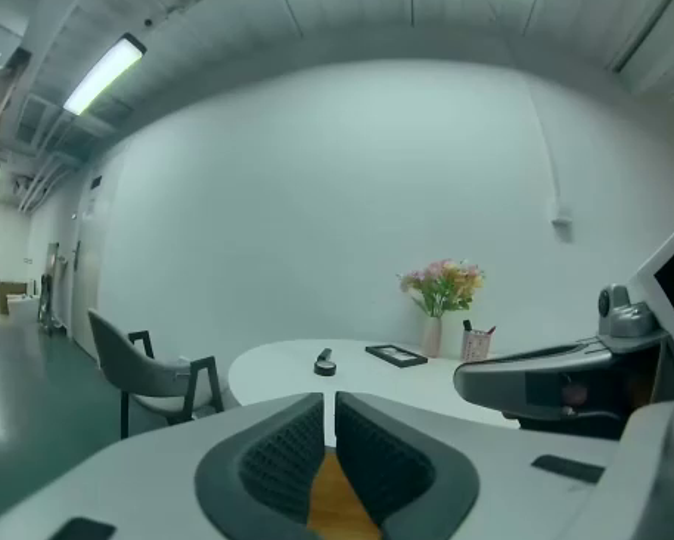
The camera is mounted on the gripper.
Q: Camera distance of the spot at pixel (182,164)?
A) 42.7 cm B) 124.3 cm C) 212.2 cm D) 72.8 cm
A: B) 124.3 cm
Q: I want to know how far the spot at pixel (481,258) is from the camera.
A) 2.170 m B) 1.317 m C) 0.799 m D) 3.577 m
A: C) 0.799 m
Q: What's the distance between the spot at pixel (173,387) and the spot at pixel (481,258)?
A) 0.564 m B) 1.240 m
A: B) 1.240 m
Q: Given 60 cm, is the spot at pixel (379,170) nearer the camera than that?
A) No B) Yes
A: A) No
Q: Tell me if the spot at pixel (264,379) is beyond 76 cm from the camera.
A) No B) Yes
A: A) No
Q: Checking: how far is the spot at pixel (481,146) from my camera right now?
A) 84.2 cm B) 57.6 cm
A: A) 84.2 cm
